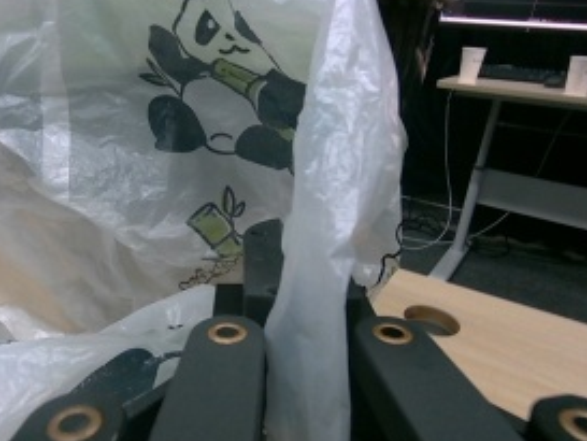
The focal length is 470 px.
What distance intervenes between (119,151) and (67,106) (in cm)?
3.0

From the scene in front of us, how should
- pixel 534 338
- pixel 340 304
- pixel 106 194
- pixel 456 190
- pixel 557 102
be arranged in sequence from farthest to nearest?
pixel 456 190
pixel 557 102
pixel 534 338
pixel 106 194
pixel 340 304

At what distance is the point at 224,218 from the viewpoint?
0.169 m

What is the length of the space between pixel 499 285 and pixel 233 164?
75.21 inches

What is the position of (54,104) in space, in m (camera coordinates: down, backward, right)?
(-0.047, -0.181, -0.097)

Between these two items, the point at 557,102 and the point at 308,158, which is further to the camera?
the point at 557,102

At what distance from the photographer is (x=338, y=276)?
0.232ft

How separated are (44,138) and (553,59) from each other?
6.545 ft

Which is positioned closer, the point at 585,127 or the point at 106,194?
the point at 106,194

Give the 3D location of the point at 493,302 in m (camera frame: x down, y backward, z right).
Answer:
(0.082, -0.490, 0.198)

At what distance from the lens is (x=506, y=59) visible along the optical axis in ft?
6.073

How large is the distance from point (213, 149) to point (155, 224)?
0.036m

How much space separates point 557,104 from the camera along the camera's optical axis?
4.580 feet

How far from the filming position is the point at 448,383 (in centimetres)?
6.2

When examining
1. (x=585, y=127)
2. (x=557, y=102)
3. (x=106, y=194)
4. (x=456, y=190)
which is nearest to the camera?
(x=106, y=194)

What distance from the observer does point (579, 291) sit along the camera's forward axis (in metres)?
1.902

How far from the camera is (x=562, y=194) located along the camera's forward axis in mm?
1846

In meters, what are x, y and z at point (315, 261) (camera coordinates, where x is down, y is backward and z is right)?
(0.006, -0.072, 0.003)

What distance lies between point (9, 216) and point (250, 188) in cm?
10.6

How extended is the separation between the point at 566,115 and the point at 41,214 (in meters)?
1.986

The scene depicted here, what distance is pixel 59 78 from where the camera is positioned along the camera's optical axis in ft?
0.584

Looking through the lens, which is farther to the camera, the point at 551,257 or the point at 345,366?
the point at 551,257

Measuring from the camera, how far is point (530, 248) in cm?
220.1
